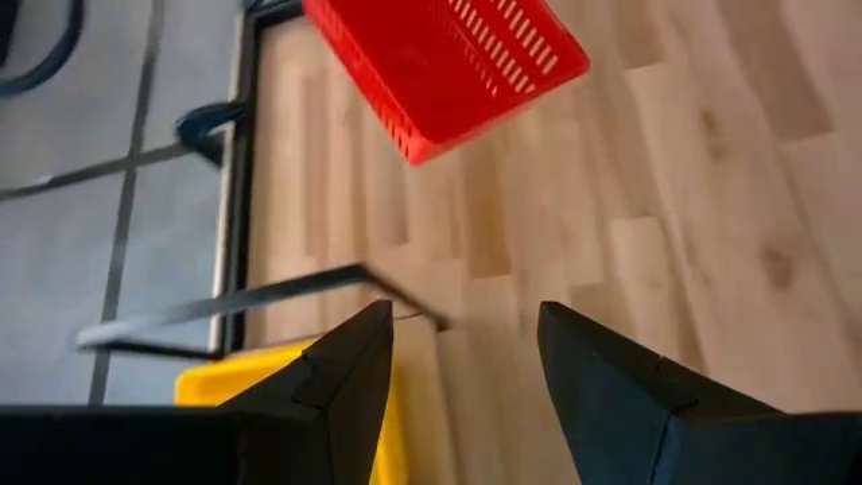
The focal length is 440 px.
**Question:** Is the gap between the fingertips and the yellow basket at pixel column 235, row 380 smaller than 40 centimetres?
A: Yes B: No
**Answer:** A

